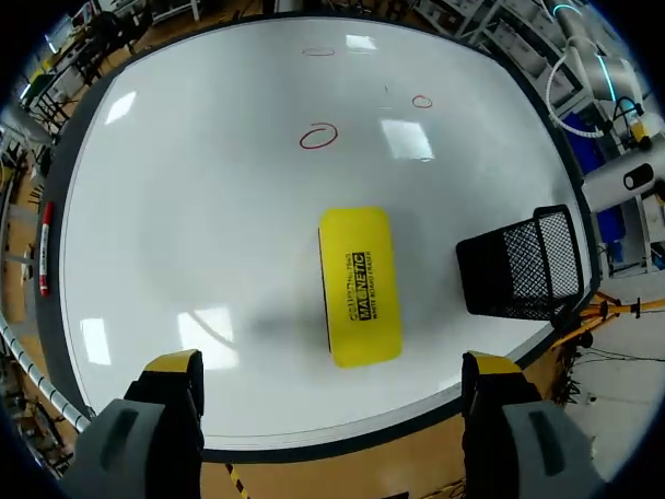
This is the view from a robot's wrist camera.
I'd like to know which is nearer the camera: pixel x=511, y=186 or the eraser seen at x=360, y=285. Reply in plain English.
the eraser seen at x=360, y=285
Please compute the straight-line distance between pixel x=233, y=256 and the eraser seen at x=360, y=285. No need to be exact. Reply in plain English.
approx 10 centimetres
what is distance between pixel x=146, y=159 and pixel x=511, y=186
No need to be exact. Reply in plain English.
44 centimetres or so.
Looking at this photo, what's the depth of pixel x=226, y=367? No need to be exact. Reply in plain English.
It's about 15 centimetres away.
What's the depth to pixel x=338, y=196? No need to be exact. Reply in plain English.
It's 19 centimetres away.
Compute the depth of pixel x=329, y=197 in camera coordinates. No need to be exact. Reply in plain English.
Estimated at 19 centimetres.
